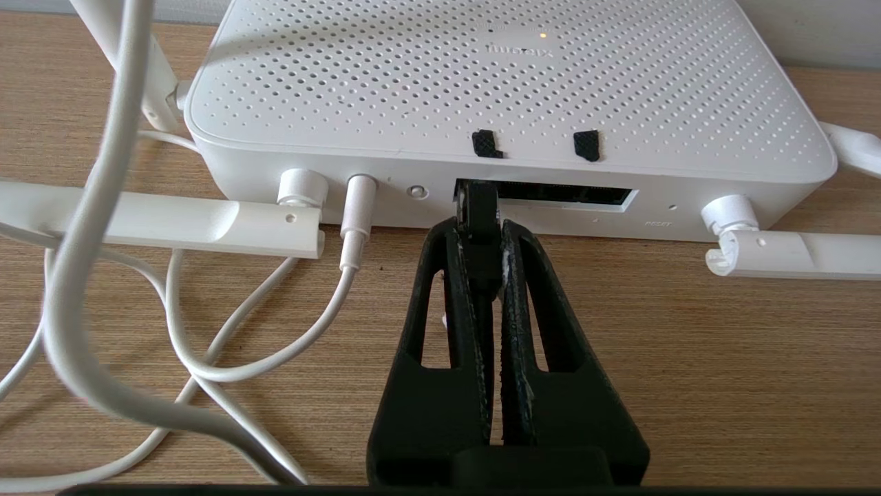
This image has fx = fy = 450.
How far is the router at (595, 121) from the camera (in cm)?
14.2
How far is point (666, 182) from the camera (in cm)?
13.1
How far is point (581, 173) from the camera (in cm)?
12.8
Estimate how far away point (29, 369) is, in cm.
11.1
